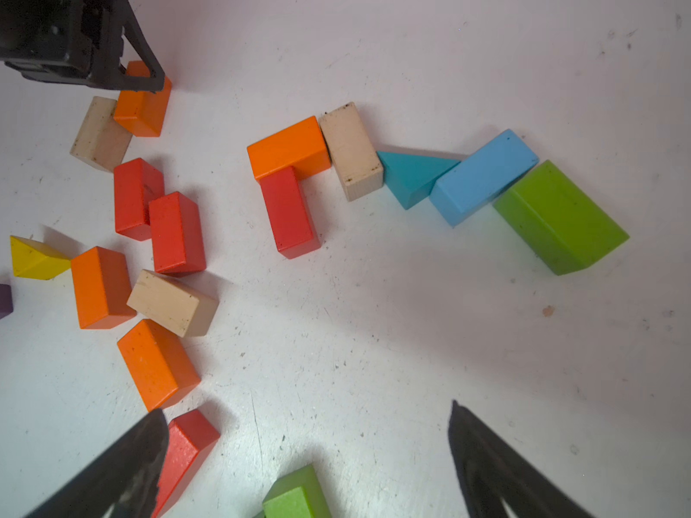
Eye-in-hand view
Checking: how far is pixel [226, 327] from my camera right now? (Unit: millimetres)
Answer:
229
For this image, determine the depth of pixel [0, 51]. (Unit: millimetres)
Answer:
164
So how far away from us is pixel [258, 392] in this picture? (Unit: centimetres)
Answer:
21.6
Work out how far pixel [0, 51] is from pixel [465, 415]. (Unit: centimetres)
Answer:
32.0
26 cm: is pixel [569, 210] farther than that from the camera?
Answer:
No.
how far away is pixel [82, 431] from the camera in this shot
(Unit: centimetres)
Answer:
22.2
